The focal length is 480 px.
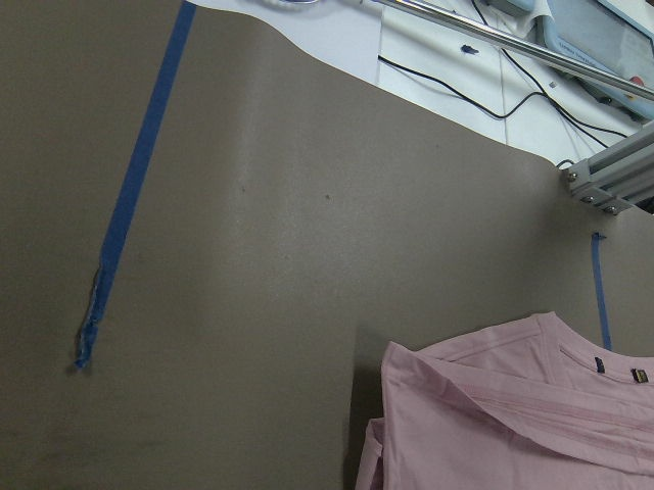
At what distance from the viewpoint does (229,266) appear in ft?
0.923

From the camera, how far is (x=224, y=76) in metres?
0.327

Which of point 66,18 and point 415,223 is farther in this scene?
point 415,223

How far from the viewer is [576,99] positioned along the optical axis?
74.0 cm

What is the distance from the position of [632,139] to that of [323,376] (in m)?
0.337

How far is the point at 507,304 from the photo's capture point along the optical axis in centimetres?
37.4

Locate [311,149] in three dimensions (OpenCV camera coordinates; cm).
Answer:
(-1.2, -7.0, 33.9)

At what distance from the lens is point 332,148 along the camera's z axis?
348 mm

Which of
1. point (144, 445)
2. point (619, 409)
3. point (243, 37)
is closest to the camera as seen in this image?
point (144, 445)

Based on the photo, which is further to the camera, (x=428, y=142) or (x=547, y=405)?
(x=428, y=142)

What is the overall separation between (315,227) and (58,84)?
0.568 feet

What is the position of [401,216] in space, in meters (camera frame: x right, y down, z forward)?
(0.055, -0.023, 0.355)

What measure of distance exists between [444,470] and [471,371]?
70mm

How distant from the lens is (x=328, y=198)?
0.331 m

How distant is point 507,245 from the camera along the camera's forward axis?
39.7cm

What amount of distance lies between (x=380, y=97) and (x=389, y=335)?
196 millimetres

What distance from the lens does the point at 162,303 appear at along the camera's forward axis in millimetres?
257

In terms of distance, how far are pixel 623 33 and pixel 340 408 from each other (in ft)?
2.929

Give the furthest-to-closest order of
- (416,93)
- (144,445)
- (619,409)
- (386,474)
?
(416,93) > (619,409) > (386,474) > (144,445)

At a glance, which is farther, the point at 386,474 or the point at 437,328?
the point at 437,328

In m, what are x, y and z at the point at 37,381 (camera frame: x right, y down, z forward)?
(-0.135, 0.062, 0.220)

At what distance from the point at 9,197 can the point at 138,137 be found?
7.6 centimetres

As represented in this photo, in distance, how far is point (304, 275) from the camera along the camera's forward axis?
302 mm
